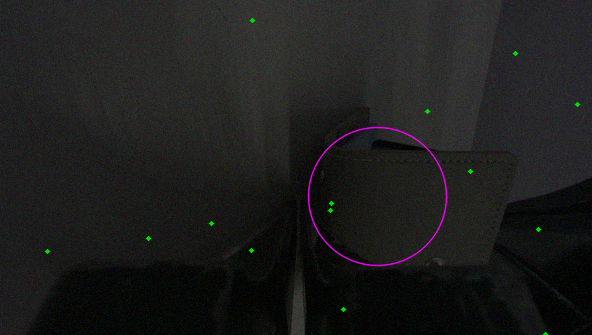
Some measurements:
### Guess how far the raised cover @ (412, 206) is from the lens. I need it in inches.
4.8 inches

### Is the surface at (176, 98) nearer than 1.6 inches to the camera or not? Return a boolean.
False

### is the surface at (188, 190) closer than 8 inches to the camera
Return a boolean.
True

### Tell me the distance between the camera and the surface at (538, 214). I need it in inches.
5.5 inches

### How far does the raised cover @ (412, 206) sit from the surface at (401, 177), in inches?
0.6 inches

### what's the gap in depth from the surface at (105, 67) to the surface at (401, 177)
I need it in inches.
1.7 inches

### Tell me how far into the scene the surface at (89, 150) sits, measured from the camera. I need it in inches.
3.0 inches

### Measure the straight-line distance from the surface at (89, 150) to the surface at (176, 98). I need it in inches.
1.1 inches

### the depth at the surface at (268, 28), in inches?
4.4 inches

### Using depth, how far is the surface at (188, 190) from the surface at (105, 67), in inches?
1.8 inches

